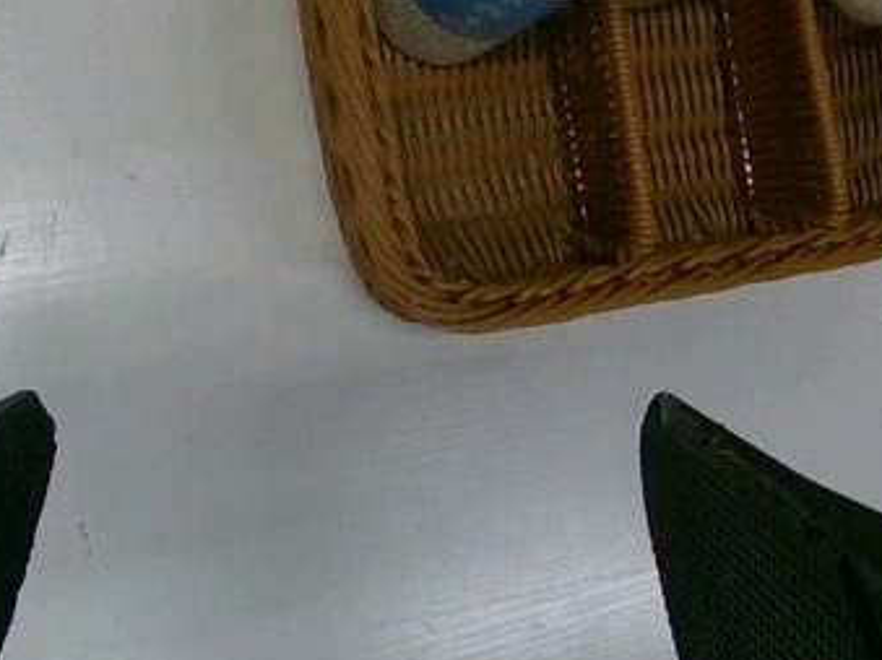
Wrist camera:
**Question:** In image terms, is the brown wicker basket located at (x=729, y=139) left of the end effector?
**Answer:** no

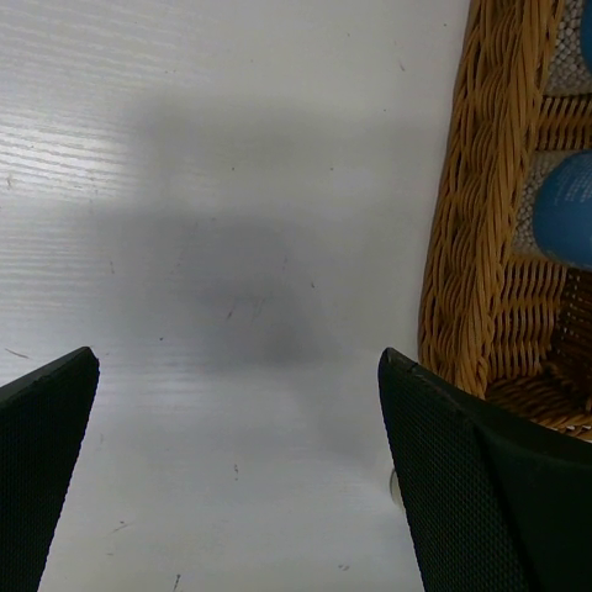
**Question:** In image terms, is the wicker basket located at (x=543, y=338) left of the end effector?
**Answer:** no

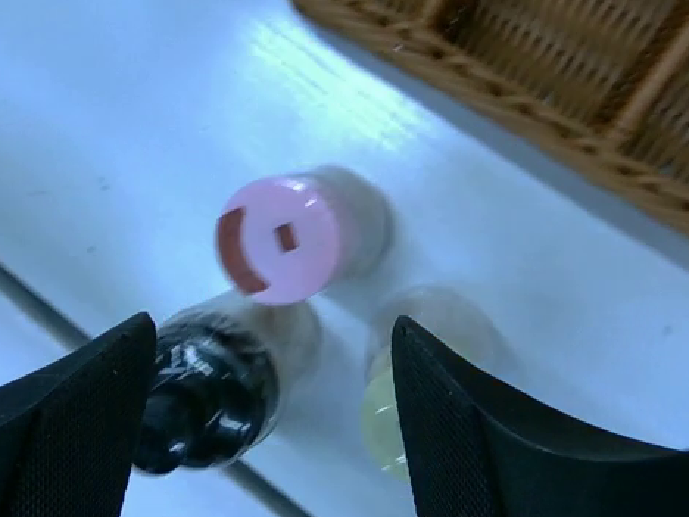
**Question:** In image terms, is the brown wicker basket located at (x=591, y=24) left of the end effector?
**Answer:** no

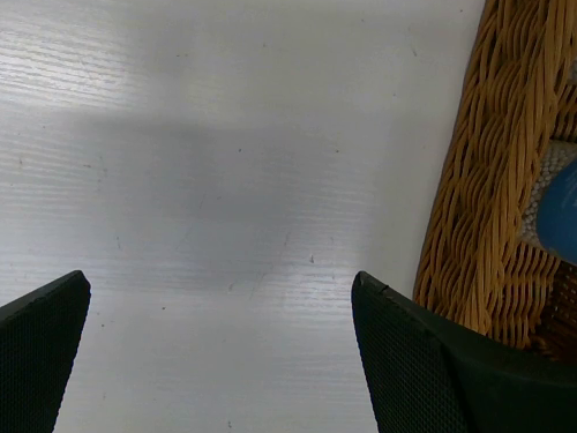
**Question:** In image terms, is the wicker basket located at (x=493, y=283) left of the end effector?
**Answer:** no

